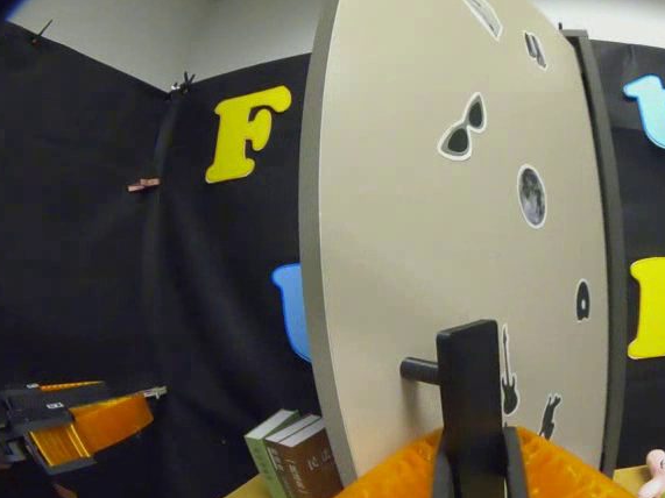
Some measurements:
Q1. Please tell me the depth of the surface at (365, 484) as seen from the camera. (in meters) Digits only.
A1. 0.093

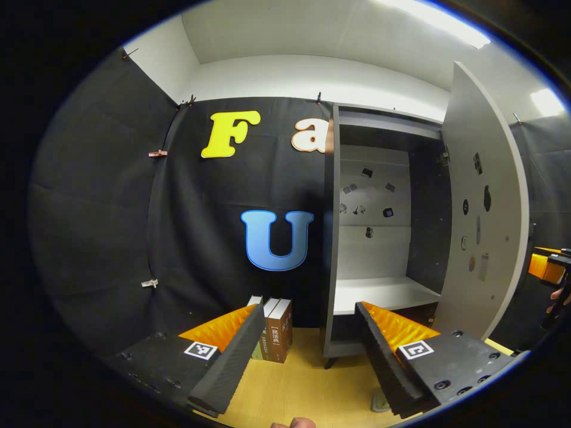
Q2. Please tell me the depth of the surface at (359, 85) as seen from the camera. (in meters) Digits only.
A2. 0.907

